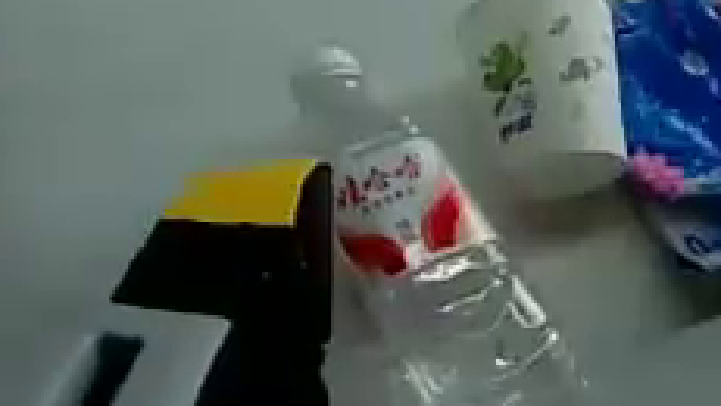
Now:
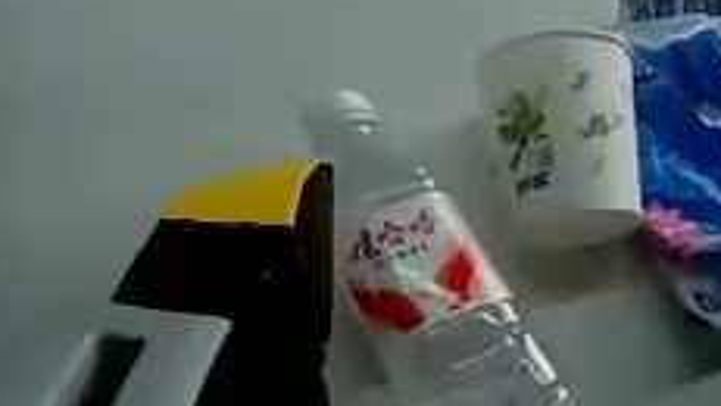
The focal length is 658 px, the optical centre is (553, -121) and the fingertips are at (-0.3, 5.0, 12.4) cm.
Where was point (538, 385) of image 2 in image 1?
[526, 328]
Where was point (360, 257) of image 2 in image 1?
[347, 204]
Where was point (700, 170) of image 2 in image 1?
[685, 116]
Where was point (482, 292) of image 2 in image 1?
[467, 234]
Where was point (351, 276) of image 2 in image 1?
[341, 229]
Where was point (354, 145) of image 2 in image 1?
[340, 100]
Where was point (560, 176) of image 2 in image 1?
[543, 120]
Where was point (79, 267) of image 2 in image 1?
[78, 254]
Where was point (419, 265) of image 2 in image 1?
[404, 209]
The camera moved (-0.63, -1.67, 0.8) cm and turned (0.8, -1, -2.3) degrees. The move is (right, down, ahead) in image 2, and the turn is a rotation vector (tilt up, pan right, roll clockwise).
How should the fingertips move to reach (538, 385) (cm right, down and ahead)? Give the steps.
Match in image 1: (526, 328)
Lens distortion: too large to triangulate
Estimated depth ~ 16.1 cm
Right of the camera ~ -0.5 cm
Down from the camera ~ 15.8 cm
From the fingertips = (right, down, depth) - fingertips = (-0.5, 15.8, 16.1) - (-0.3, 5.0, 12.4) = (-0.2, 10.8, 3.7) cm
If I closed now, would that point be between the fingertips? no
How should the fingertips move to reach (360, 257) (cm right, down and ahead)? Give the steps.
Match in image 1: (347, 204)
Lens distortion: too large to triangulate
Estimated depth ~ 19.0 cm
Right of the camera ~ -6.6 cm
Down from the camera ~ 12.8 cm
From the fingertips = (right, down, depth) - fingertips = (-6.6, 12.8, 19.0) - (-0.3, 5.0, 12.4) = (-6.3, 7.8, 6.6) cm
If I closed now, would that point be between the fingertips? no
